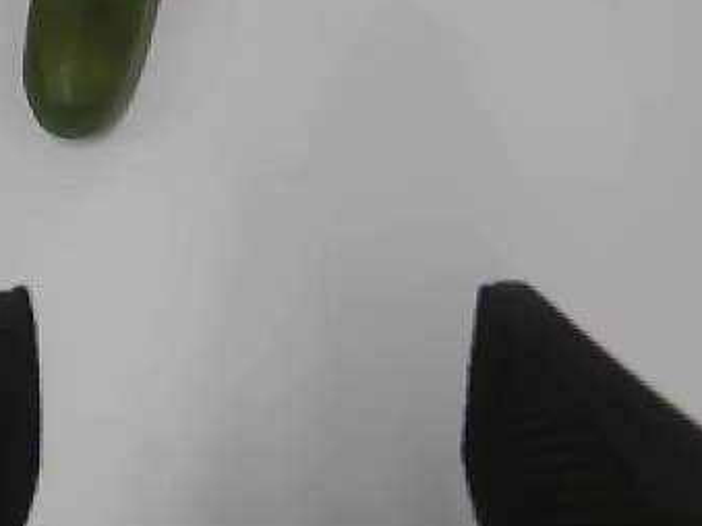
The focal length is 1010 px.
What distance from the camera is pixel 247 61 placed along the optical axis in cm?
42.3

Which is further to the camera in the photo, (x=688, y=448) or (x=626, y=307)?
(x=626, y=307)

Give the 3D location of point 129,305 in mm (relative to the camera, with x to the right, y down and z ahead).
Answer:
(-80, 16, 368)

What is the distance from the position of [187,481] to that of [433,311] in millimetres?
106

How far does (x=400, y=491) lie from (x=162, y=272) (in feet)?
0.374

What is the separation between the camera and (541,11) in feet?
1.468

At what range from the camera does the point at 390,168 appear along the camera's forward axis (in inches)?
15.96

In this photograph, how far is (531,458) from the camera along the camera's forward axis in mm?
104

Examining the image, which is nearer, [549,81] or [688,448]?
[688,448]

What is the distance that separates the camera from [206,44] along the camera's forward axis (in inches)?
16.73

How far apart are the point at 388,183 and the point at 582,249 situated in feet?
0.252

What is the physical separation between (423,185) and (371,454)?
10.9 cm

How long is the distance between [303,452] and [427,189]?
0.115 metres

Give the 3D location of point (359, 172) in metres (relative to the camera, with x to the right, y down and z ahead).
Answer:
(0.003, -0.036, 0.403)

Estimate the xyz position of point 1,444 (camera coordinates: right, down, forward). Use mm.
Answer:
(-35, 18, 103)

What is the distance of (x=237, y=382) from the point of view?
359mm

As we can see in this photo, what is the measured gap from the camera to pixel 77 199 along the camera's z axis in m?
0.385

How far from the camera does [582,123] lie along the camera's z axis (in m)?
0.422

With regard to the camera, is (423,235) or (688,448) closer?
(688,448)

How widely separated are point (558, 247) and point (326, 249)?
87 mm

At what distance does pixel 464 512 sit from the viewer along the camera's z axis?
348 mm
